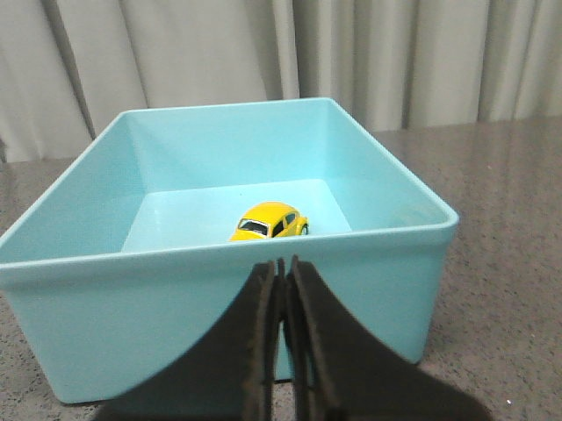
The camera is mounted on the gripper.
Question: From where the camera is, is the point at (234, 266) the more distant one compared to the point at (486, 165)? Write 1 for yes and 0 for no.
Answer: 0

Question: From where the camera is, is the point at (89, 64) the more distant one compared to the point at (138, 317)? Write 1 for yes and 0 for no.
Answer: 1

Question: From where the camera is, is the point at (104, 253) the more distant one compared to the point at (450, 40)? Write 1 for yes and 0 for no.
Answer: 0

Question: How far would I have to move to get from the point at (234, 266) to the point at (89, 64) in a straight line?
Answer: About 19.8 in.

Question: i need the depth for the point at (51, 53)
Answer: About 23.4 in.

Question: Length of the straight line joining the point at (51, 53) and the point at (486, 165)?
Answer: About 23.7 in.

